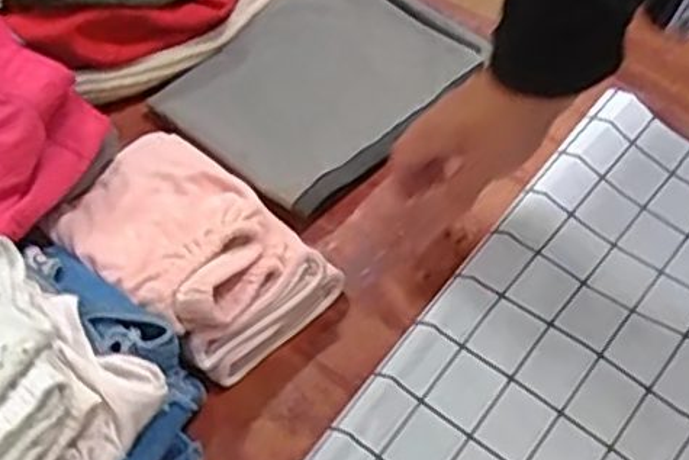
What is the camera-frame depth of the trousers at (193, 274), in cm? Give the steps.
Edges: (110, 163), (298, 333)
Physical size parallel to the image plane ≈ 17.4 cm
Size in the image = √((298 − 110)² + (333 − 163)²) = 253 px
Focal length ≈ 870 px
Distance from the camera = focal length × physical size ÷ size in the image = 870 × 17.4 ÷ 253 = 59.8 cm
